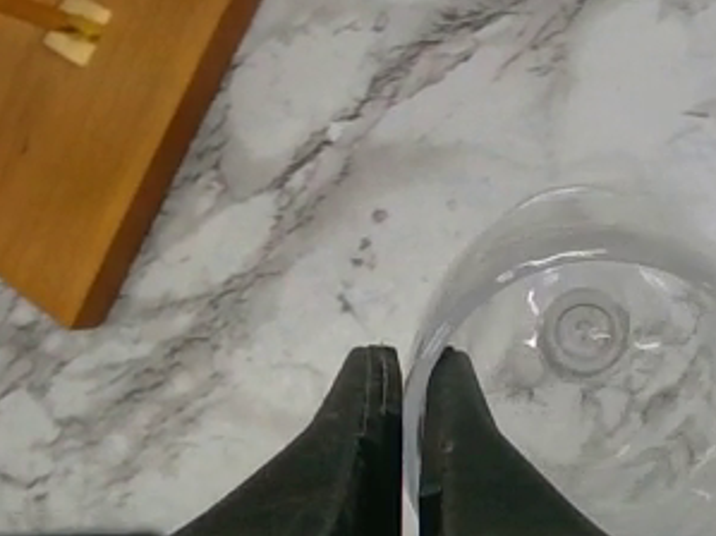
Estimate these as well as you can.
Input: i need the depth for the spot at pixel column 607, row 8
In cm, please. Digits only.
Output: 31.6
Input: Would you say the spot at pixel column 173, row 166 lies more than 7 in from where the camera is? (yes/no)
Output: Yes.
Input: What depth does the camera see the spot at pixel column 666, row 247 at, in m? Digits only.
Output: 0.304
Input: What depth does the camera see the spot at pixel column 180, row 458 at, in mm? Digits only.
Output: 387
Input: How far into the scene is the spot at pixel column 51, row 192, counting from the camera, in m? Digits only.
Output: 0.388
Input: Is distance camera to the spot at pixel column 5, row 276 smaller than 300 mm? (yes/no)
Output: No.
